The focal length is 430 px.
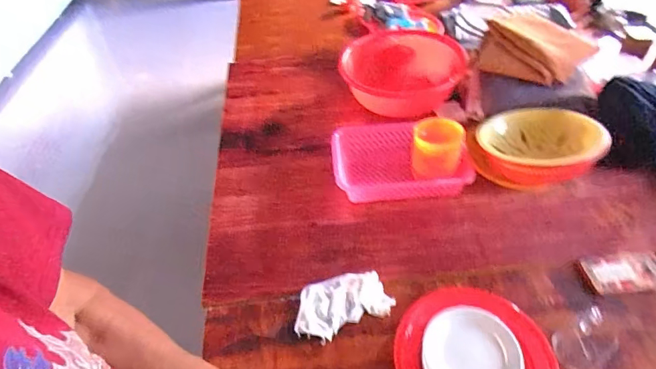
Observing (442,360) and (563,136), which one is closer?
(442,360)

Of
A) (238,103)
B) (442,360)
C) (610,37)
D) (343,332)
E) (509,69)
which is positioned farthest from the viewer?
(610,37)

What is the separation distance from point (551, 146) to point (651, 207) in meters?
0.247

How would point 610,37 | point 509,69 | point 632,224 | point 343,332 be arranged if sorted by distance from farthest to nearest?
point 610,37 → point 509,69 → point 632,224 → point 343,332

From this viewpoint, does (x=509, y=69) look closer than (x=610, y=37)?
Yes

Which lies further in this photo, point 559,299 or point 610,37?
point 610,37

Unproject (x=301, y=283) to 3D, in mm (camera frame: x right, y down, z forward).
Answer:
(-53, 201, 859)

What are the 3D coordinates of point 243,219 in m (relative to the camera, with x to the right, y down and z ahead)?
(-0.198, 0.082, 0.996)

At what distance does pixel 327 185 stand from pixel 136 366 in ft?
2.330

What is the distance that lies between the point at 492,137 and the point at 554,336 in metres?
0.503

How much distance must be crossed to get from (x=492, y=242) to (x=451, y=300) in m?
0.181

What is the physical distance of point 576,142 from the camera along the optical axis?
1002 mm

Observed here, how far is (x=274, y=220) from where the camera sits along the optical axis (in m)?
0.985

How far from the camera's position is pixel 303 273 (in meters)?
0.878

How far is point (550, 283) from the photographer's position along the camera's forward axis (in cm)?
82.4

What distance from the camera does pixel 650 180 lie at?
0.969 meters

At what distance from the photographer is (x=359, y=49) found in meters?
1.432

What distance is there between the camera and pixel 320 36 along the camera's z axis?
1628mm

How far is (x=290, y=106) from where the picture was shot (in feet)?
4.293

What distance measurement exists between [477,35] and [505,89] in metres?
0.477

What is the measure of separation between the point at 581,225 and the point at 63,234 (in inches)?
37.08

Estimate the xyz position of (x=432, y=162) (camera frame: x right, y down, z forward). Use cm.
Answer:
(23.2, -4.9, 94.9)

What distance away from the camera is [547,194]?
3.105 ft
